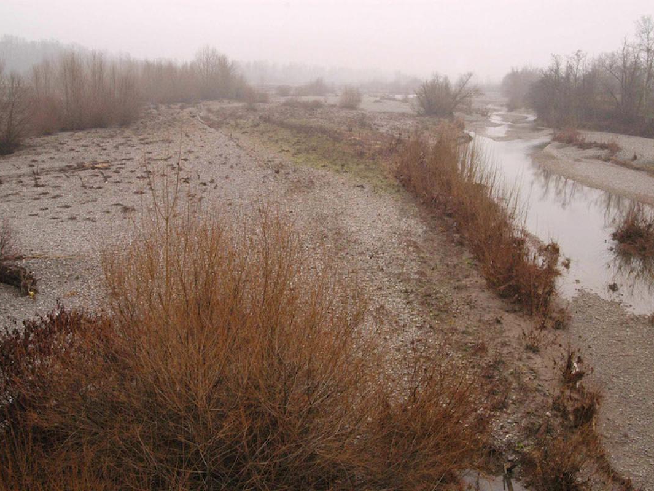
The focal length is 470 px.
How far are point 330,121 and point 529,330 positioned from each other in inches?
869

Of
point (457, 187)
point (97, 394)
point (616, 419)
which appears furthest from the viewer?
point (457, 187)

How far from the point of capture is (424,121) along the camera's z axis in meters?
29.0

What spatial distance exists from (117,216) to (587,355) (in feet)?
30.8

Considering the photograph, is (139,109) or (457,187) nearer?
(457,187)

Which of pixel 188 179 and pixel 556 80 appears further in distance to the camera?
pixel 556 80

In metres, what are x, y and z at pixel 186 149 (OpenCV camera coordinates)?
(-5.24, -3.61, 17.73)

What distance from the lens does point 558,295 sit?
842 cm

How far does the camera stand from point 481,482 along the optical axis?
4.54 metres

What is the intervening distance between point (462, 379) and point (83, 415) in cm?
327

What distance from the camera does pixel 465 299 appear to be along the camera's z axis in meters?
8.16

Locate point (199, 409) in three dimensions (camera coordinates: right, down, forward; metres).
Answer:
(-0.83, 1.07, 3.09)

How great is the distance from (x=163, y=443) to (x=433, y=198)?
10.8 metres

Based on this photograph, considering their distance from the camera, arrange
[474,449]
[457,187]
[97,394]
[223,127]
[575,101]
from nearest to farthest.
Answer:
[97,394] < [474,449] < [457,187] < [223,127] < [575,101]

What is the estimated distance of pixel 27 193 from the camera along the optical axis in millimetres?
11692

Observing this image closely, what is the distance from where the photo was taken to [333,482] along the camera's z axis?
11.7 feet

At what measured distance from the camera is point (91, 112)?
2049 cm

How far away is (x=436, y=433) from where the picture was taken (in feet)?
12.4

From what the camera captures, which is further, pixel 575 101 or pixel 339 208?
pixel 575 101

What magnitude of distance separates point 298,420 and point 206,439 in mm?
651

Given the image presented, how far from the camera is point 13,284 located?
7091 mm

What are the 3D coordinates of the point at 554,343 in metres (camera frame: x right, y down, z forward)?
(3.35, 1.43, 6.79)

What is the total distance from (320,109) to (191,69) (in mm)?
10893
